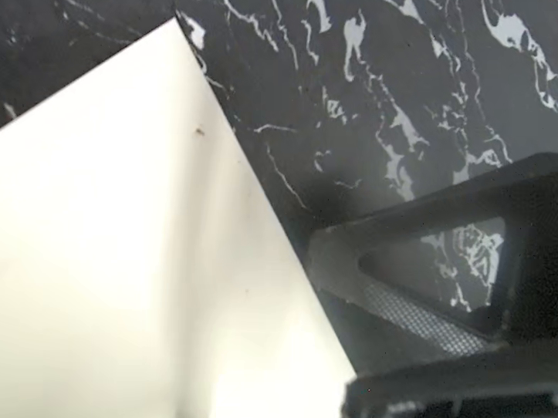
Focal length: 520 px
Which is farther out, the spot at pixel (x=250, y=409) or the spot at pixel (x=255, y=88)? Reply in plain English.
Between the spot at pixel (x=250, y=409) and the spot at pixel (x=255, y=88), the more distant from the lens is the spot at pixel (x=255, y=88).
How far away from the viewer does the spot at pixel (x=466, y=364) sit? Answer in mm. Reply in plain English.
From the viewpoint of this photo, the spot at pixel (x=466, y=364) is 93 millimetres away.
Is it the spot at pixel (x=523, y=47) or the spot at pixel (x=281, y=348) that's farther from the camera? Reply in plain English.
From the camera's viewpoint, the farther of the spot at pixel (x=523, y=47) and the spot at pixel (x=281, y=348) is the spot at pixel (x=523, y=47).
